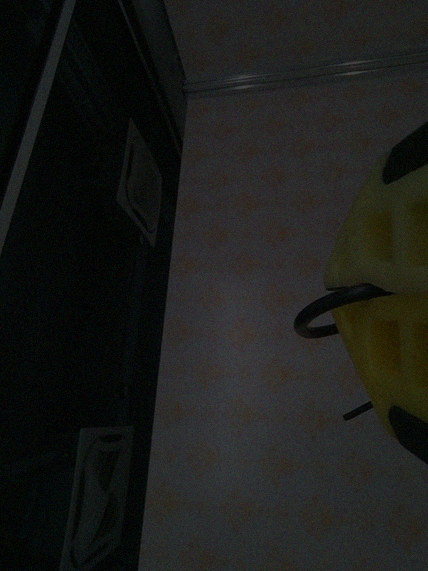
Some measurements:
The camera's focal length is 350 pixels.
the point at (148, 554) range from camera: 2 feet
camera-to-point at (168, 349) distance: 2 feet
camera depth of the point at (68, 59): 9 feet
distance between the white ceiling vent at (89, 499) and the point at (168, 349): 8 feet
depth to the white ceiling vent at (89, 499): 8 feet
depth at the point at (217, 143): 3 feet
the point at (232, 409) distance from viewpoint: 2 feet
